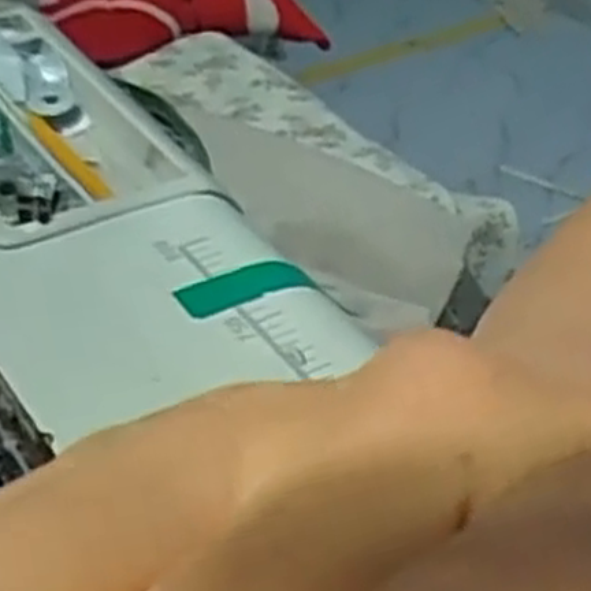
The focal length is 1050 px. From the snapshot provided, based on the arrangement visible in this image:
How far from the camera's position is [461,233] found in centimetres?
99.3

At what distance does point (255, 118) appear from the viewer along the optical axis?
3.676 feet

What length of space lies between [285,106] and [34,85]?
68.5cm

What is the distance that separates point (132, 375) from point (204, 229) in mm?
84

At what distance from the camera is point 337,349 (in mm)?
341

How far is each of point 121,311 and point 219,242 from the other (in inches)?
2.05

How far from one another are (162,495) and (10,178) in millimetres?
353

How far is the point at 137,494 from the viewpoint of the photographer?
93 mm

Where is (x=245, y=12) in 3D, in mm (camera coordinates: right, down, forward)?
(-59, -351, 1339)

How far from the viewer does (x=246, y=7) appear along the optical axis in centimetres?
133.0

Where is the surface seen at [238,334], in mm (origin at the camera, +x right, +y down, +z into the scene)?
(-18, 13, 348)

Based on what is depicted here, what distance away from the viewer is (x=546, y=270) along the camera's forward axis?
0.306m

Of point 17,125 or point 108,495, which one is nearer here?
point 108,495

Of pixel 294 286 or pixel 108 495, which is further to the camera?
pixel 294 286

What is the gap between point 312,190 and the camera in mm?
983

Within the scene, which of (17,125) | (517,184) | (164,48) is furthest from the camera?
(517,184)

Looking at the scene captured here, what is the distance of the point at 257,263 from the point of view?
0.380 m

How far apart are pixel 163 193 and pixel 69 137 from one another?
0.078 metres

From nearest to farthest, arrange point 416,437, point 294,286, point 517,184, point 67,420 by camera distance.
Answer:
point 416,437, point 67,420, point 294,286, point 517,184

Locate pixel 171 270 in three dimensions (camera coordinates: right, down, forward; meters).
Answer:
(-0.042, -0.009, 0.375)

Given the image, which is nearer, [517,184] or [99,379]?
[99,379]

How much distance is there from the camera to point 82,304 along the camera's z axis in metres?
0.354

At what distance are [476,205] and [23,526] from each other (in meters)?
0.985
